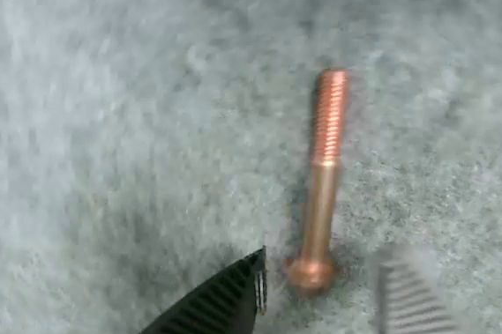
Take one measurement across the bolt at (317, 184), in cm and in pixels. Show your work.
Physical span ≈ 7.6 cm
Endpoints: (309, 292), (327, 70)
Span in pixels = √((327 − 309)² + (292 − 70)²) = 223 px
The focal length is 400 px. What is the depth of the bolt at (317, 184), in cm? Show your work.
Distance = focal length × physical span / span in pixels = 400 × 7.6 / 223 = 13.6 cm
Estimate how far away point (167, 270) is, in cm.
16.8
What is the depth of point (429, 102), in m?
0.124
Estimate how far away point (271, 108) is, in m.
0.133
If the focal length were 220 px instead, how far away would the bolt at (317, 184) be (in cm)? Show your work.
Distance = focal length × physical span / span in pixels = 220 × 7.6 / 223 = 7.5 cm
